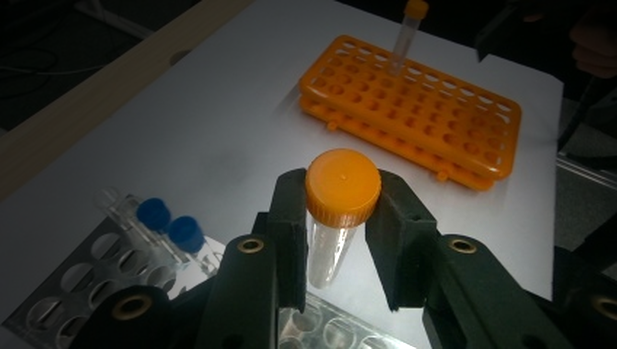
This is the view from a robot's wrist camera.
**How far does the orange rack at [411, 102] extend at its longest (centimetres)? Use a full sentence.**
The maximum extent of the orange rack at [411, 102] is roughly 24.2 centimeters.

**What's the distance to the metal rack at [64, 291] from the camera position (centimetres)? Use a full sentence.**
The metal rack at [64, 291] has a depth from the camera of 19.4 centimeters.

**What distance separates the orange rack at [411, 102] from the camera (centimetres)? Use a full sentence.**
Looking through the camera, the orange rack at [411, 102] is about 35.5 centimeters away.

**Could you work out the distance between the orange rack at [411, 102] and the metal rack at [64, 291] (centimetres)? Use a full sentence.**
The metal rack at [64, 291] lies at a distance from the orange rack at [411, 102] of about 34.8 centimeters.

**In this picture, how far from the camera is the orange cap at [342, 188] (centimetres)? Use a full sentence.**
In camera coordinates, the orange cap at [342, 188] has a depth of 9.2 centimeters.

